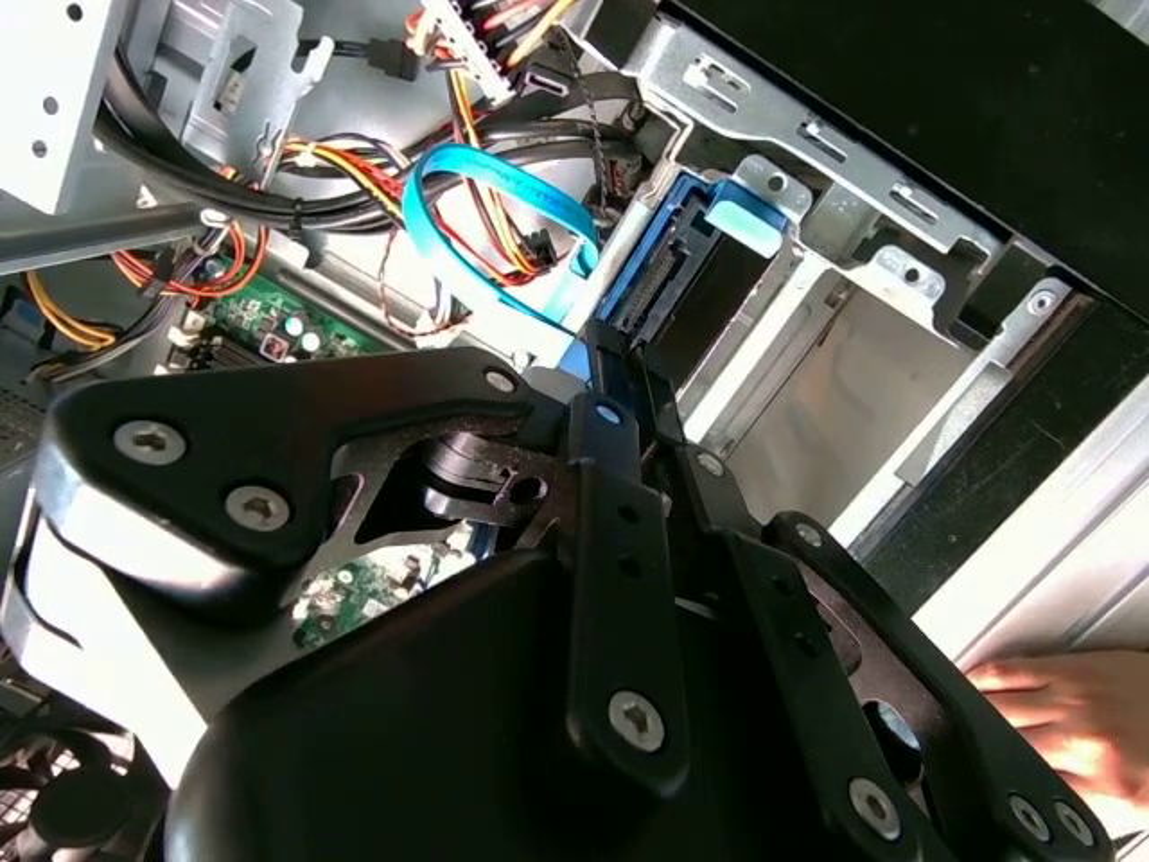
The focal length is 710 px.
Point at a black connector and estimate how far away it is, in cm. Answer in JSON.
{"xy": [388, 54], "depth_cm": 28.4}
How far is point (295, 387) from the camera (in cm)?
9.0
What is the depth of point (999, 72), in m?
0.125
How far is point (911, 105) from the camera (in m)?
0.127
